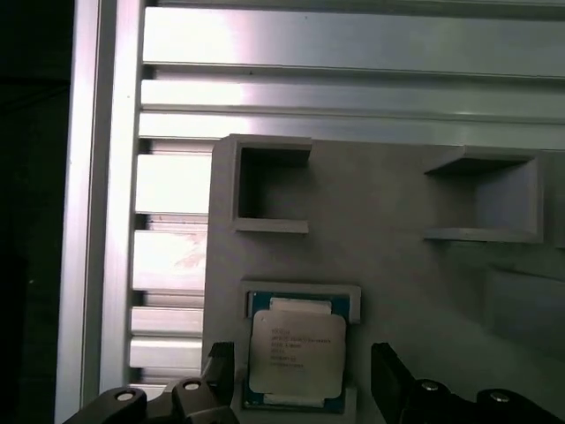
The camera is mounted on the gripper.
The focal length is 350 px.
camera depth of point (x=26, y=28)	39.8 inches.
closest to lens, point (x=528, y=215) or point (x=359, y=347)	Point (x=528, y=215).
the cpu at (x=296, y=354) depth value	6.2 inches.
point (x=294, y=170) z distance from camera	7.0 inches.
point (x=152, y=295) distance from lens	7.2 inches.
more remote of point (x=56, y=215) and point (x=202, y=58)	Point (x=56, y=215).
